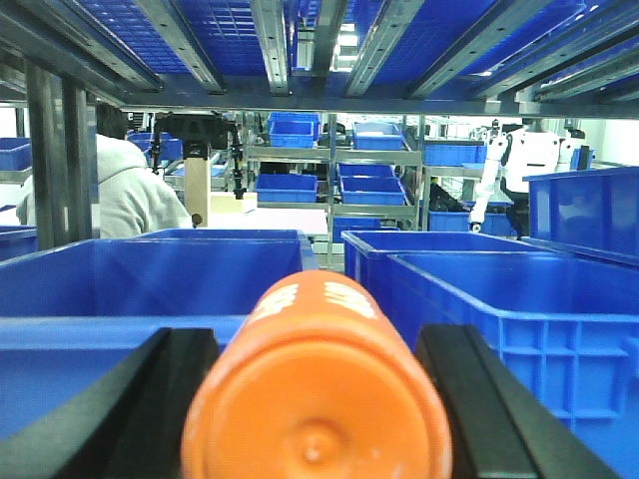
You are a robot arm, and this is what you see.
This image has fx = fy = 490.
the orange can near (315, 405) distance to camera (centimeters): 8.1
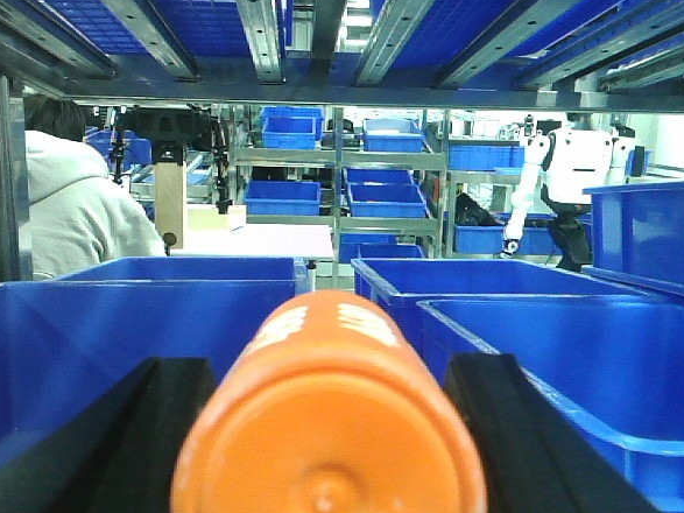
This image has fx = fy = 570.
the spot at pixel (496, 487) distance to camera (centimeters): 8.1
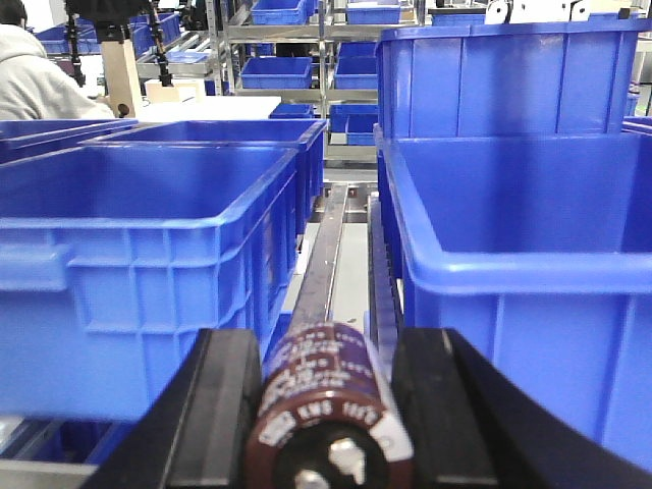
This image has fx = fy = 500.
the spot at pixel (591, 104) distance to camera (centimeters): 65.1
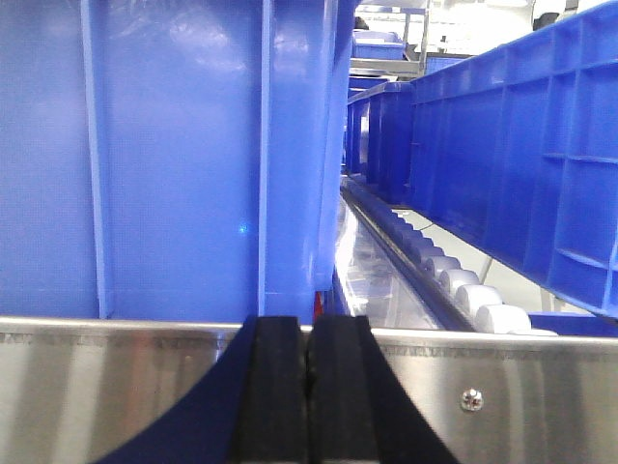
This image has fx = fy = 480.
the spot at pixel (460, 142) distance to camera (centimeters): 45.0
